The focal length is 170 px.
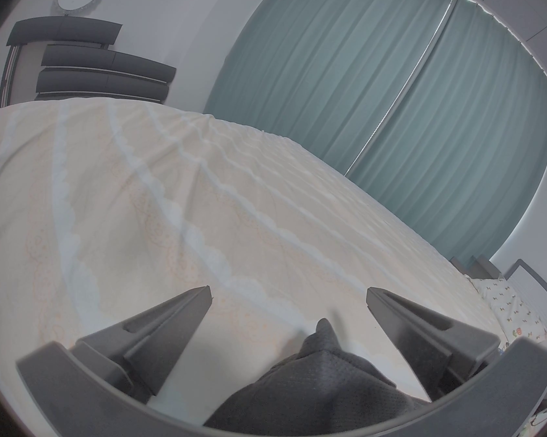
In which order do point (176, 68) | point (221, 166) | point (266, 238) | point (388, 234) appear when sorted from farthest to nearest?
point (176, 68) > point (388, 234) > point (221, 166) > point (266, 238)

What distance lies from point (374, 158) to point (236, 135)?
3.755ft

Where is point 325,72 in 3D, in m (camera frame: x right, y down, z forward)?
(0.408, -1.194, 1.046)

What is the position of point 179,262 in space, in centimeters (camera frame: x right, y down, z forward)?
(-5.5, 2.6, 9.1)

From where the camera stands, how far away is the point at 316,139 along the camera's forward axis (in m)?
1.266

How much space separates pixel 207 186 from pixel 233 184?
0.128ft

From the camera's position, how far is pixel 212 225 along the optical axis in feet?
0.424

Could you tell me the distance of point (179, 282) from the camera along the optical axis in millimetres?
82

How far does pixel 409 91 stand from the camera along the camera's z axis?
2.651ft

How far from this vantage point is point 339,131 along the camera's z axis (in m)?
1.161

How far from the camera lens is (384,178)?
1.113 metres

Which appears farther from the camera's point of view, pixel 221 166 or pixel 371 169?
pixel 371 169

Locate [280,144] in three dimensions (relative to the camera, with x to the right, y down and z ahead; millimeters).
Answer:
(27, -296, 637)

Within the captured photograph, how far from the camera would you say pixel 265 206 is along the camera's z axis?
0.632 feet

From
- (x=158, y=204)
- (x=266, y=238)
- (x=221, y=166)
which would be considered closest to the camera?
(x=158, y=204)

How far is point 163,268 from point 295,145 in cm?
89.8

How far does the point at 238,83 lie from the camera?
4.621 feet

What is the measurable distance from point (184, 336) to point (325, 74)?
1.636 meters

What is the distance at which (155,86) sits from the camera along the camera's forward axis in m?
1.085

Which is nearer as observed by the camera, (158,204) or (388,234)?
(158,204)

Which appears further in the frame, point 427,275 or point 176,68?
point 176,68

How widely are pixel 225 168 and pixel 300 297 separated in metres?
0.187

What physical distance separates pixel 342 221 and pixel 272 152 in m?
0.275
